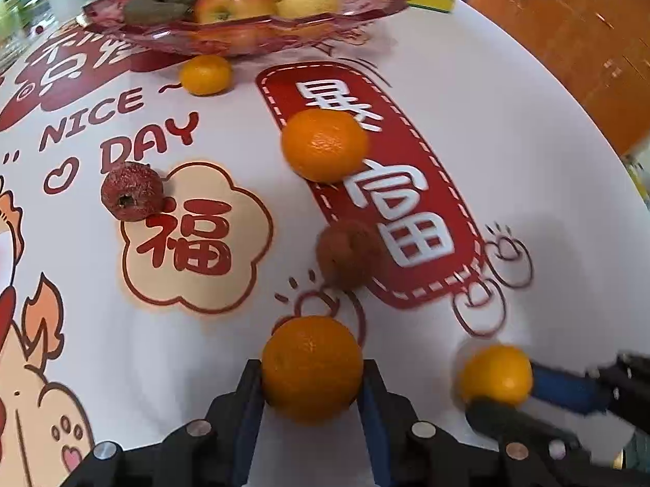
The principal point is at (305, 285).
Using the camera axes x right, y down, z forward, what are the x, y, z coordinates of the small mandarin in cm?
Answer: (-6.5, -14.0, 16.6)
